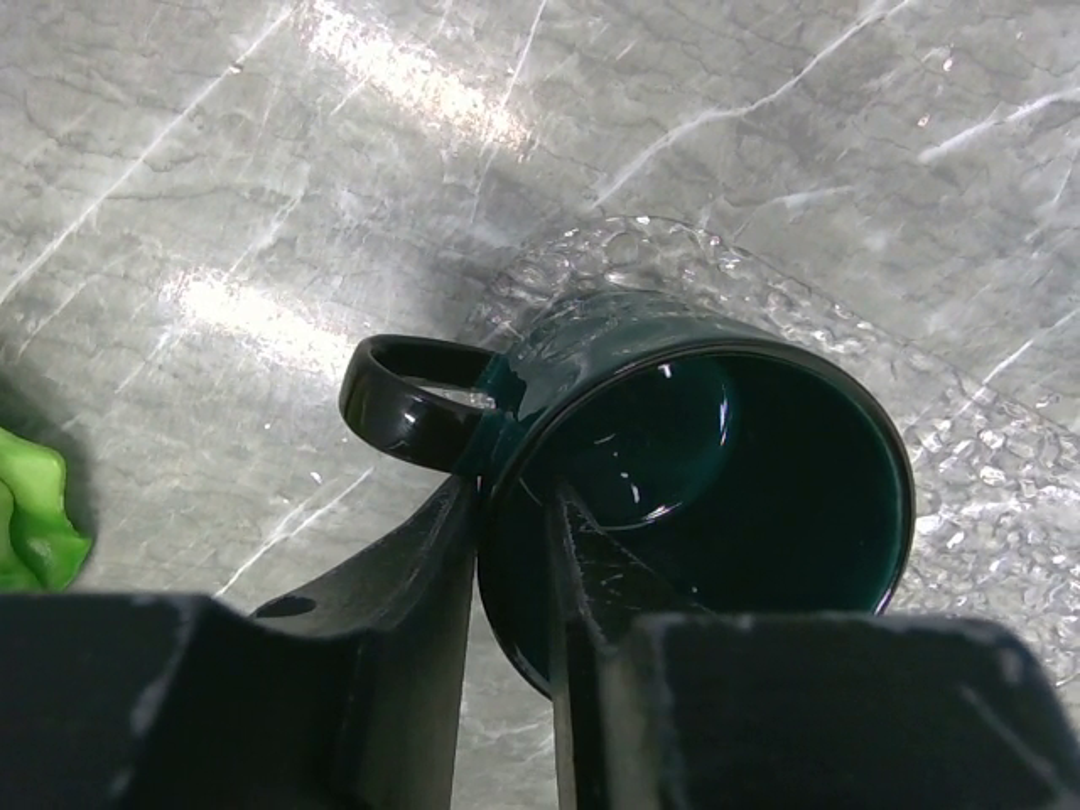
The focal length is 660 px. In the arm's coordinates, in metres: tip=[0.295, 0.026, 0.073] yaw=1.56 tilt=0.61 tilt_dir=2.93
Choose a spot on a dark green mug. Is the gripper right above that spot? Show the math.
Dark green mug: pixel (733, 456)
Where the gripper would land: (493, 409)
Offset right in the picture ≈ 0.071 m
Offset up in the picture ≈ -0.009 m
Picture right, in the arm's axes = (cos(yaw), sin(yaw)) = (cos(1.56), sin(1.56)) = (0.011, 1.000)
Picture up, in the arm's axes = (-sin(yaw), cos(yaw)) = (-1.000, 0.011)
Move = offset right × picture right + offset up × picture up = 0.071 × (0.011, 1.000) + (-0.009) × (-1.000, 0.011) = (0.010, 0.071) m
Goal = tip + move = (0.295, 0.026) + (0.010, 0.071) = (0.305, 0.097) m
Distance to move = √(0.010² + 0.071²) = 0.072 m
Lined up (within 0.02 m)? 0.072 ≥ 0.02, so no
